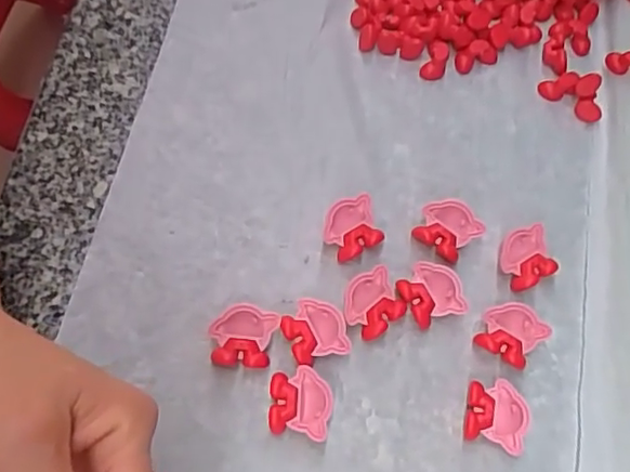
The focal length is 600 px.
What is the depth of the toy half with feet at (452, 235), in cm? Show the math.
Edges: (423, 208), (469, 241)
Physical span ≈ 3.5 cm
Span in the image = sqrt((469 - 423)^2 + (241 - 208)^2) = 57 px
Depth = focal length * physical span / span in the image = 600 * 3.5 / 57 = 36.8 cm
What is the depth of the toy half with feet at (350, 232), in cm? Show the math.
Edges: (338, 200), (359, 255)
Physical span ≈ 3.5 cm
Span in the image = sqrt((359 - 338)^2 + (255 - 200)^2) = 59 px
Depth = focal length * physical span / span in the image = 600 * 3.5 / 59 = 35.6 cm
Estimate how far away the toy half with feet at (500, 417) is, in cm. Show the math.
Edges: (505, 379), (506, 452)
Physical span ≈ 4.0 cm
Span in the image = sqrt((506 - 505)^2 + (452 - 379)^2) = 73 px
Depth = focal length * physical span / span in the image = 600 * 4.0 / 73 = 32.9 cm
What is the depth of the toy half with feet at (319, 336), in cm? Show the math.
Edges: (304, 298), (322, 356)
Physical span ≈ 3.4 cm
Span in the image = sqrt((322 - 304)^2 + (356 - 298)^2) = 61 px
Depth = focal length * physical span / span in the image = 600 * 3.4 / 61 = 33.4 cm
